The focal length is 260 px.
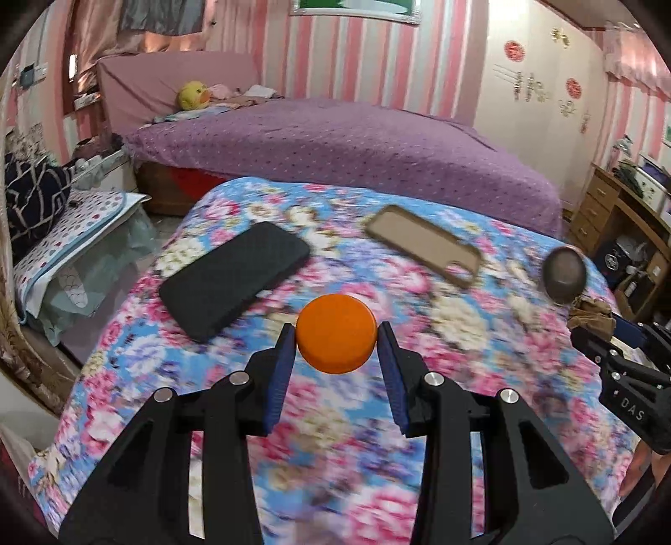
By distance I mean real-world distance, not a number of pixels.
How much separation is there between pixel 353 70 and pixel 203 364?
113.12 inches

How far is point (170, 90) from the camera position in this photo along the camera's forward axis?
3.761ft

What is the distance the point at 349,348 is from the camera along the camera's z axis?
111mm

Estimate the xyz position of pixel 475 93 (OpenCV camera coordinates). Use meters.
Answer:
(1.241, -1.535, 1.666)

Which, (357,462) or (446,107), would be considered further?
(446,107)

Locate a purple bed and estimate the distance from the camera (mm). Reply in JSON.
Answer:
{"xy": [336, 147], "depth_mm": 826}

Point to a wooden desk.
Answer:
[608,210]

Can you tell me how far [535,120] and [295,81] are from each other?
2.456 meters

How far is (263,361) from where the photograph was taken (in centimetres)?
8.6

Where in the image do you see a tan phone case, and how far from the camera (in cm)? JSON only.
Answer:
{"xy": [424, 247], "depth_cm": 29.6}

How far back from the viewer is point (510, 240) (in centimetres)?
32.6

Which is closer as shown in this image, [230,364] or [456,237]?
[230,364]

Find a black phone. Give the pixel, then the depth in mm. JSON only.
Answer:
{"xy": [235, 289], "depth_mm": 214}

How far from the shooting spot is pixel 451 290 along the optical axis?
0.255 meters

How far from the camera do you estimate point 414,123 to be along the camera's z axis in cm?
132.2

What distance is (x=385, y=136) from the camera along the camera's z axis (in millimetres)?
879

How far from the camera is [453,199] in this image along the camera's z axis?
0.861 m

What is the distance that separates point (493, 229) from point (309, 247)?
278mm

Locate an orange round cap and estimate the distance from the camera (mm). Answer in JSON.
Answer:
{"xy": [336, 338], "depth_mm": 113}

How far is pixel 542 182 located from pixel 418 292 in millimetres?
1044

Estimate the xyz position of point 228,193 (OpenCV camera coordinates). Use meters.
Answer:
(-0.161, -0.111, 0.357)

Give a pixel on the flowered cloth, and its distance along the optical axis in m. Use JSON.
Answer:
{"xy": [327, 470], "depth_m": 0.125}

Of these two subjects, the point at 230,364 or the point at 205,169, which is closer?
the point at 230,364
